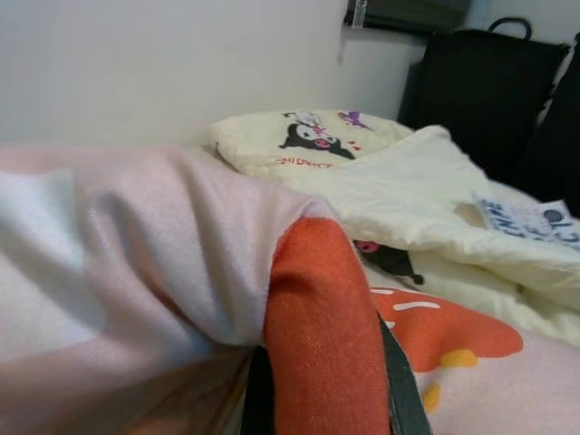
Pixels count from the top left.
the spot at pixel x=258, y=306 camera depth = 66 mm
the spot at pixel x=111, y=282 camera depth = 67 mm
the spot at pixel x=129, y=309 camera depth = 67 mm
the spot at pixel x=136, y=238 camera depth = 67 mm
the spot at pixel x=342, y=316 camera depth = 63 mm
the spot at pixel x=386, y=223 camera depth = 613 mm
